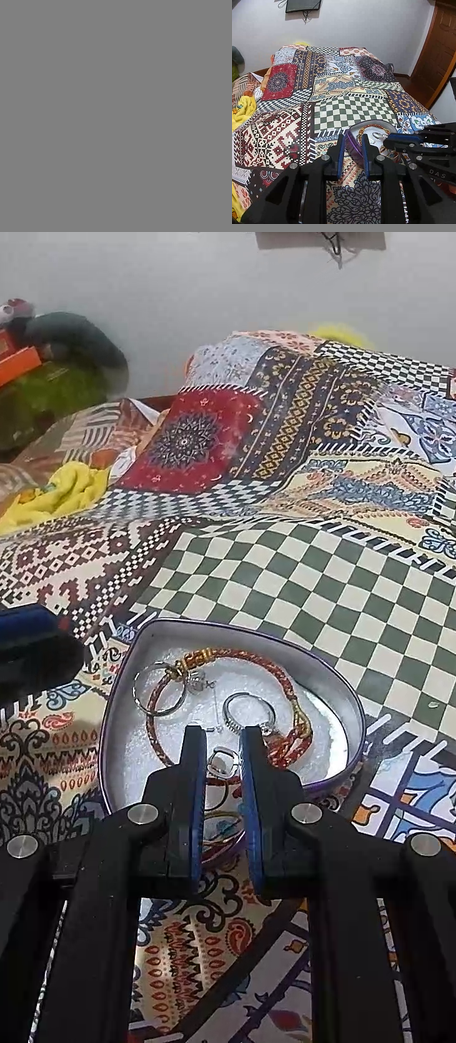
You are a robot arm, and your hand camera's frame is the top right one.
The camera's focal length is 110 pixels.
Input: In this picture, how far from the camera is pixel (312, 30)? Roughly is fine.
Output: Seen from the camera, pixel (312, 30) lies at a depth of 973 millimeters.
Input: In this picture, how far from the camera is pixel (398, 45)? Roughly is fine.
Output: Seen from the camera, pixel (398, 45) lies at a depth of 1352 millimeters.
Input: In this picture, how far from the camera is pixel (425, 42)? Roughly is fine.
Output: Seen from the camera, pixel (425, 42) lies at a depth of 1214 millimeters.
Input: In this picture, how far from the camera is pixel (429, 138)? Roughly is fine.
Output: Seen from the camera, pixel (429, 138) lies at a depth of 117 millimeters.
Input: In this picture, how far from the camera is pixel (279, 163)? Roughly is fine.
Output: Seen from the camera, pixel (279, 163) lies at a depth of 144 millimeters.
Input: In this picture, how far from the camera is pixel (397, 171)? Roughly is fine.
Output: Seen from the camera, pixel (397, 171) lies at a depth of 63 millimeters.
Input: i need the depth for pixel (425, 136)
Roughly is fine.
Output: The estimated depth of pixel (425, 136) from the camera is 122 millimeters.
